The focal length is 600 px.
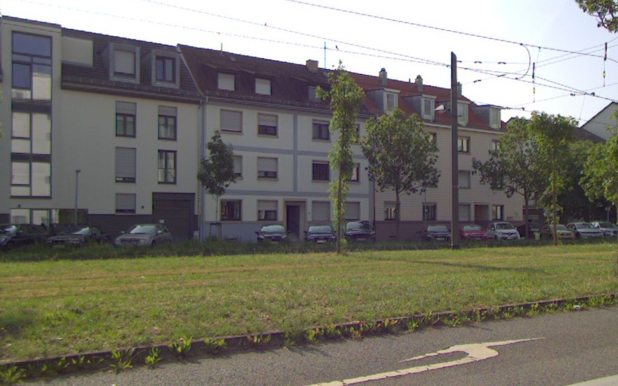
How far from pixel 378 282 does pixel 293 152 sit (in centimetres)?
3499

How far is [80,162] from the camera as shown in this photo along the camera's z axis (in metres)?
37.4

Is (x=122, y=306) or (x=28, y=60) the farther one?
(x=28, y=60)

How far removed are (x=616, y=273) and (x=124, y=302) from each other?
969cm

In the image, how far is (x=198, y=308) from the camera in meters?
7.67

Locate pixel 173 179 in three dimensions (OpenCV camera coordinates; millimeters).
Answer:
(-8986, -859, 40431)

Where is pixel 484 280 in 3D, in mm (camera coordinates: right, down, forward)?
(3120, 1497, 10433)

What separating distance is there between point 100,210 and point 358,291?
31.8 metres

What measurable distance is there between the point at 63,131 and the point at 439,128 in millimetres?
30999

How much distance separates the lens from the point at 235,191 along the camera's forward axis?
4263 centimetres

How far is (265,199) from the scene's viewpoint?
4401 cm

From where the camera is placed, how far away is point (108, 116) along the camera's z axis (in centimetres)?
3833

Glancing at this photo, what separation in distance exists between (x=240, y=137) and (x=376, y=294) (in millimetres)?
34700

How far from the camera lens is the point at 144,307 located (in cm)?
780

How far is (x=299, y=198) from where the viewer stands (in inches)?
1796

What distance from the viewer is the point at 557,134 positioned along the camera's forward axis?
94.4ft

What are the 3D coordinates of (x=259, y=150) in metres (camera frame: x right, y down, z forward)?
(-3.55, -2.96, 43.72)

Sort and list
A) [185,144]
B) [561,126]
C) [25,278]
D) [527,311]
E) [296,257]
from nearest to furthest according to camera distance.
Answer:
[527,311], [25,278], [296,257], [561,126], [185,144]

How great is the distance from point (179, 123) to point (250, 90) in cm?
631

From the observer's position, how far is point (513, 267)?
14.0 meters

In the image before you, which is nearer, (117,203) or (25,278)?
(25,278)

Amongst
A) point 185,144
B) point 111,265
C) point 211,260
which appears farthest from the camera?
point 185,144

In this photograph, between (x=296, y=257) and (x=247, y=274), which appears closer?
(x=247, y=274)
